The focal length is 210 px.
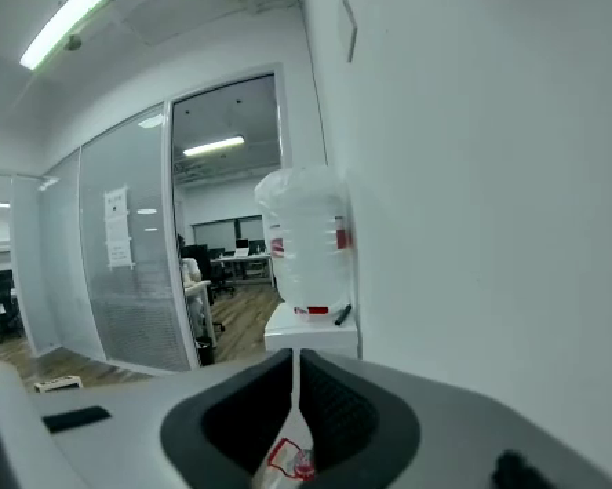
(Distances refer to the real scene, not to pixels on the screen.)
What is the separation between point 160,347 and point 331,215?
1.827m

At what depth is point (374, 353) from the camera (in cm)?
40.1

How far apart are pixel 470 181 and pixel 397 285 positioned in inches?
6.97

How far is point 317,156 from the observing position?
119.0 cm

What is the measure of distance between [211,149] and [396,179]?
3845mm

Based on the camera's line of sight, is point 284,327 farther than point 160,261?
No

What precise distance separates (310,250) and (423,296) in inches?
16.24

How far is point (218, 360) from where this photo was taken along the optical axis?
5.840 ft

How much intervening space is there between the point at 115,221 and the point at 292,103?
5.618ft

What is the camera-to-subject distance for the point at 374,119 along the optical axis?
10.45 inches

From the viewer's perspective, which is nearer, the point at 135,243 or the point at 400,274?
the point at 400,274

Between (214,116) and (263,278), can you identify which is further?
(263,278)

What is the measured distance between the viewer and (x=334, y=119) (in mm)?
660

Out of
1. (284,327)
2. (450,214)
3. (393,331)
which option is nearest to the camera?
(450,214)

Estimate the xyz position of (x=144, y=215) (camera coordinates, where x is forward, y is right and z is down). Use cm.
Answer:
(137.1, -126.3, -23.2)

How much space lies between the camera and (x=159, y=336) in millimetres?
1428

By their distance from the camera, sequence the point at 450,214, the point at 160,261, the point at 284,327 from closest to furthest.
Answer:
the point at 450,214
the point at 284,327
the point at 160,261

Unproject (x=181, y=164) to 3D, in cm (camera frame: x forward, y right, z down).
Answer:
(377.0, -256.7, -167.3)

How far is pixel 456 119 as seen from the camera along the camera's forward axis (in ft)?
0.344

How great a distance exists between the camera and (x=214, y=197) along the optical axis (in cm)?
414.8

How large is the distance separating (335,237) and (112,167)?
81.36 inches

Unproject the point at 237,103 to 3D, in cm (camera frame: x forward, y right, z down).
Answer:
(220.4, -81.7, -172.6)

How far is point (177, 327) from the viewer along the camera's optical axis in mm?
1410
